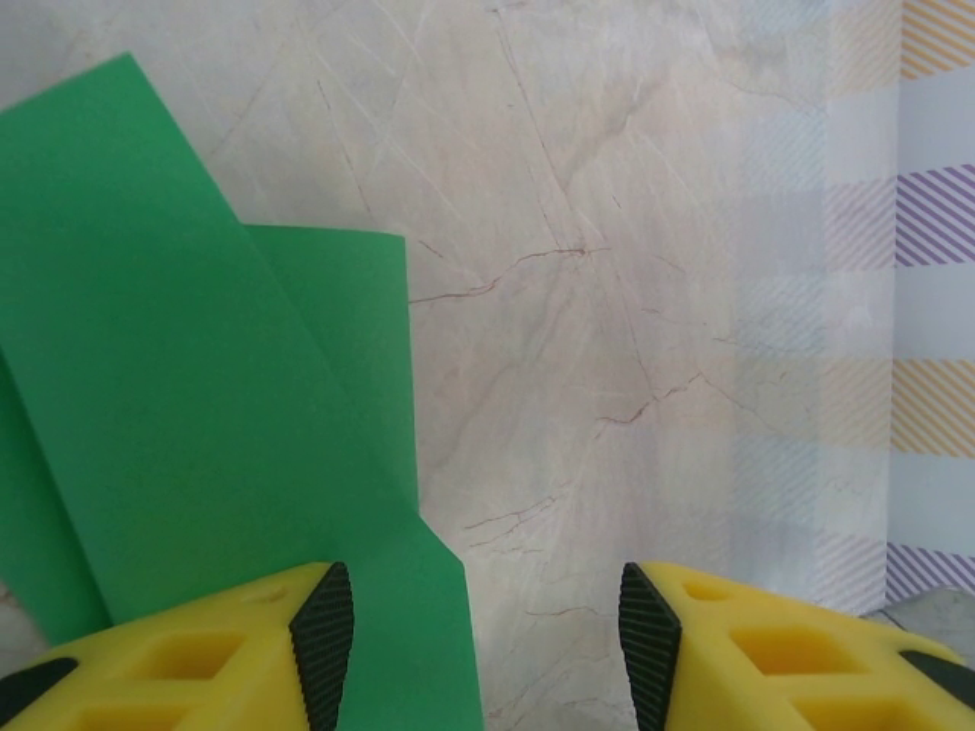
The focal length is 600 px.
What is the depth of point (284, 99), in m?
0.092
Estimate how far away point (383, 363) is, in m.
0.103
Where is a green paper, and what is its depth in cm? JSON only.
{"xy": [194, 419], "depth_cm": 7.8}
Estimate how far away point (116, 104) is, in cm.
7.1
